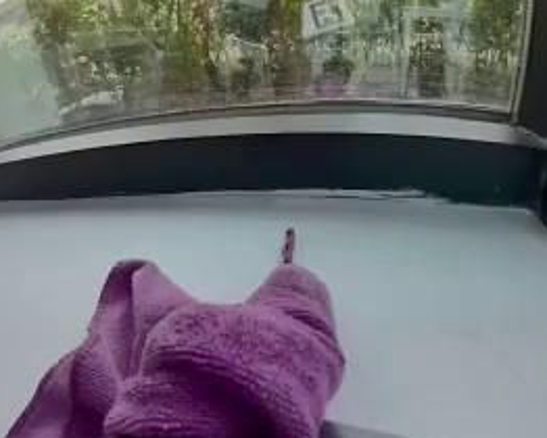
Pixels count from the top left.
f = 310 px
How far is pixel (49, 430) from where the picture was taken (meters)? About 0.101m from the camera.
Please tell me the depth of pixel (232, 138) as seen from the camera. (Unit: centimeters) Looks like 24.1cm.
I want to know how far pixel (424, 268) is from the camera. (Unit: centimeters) It's about 17.6cm away.
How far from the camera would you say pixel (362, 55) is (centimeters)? 27.1cm or so.
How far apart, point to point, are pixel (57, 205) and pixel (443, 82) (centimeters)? I get 40.1cm.
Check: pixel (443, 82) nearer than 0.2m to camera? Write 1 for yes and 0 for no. 0
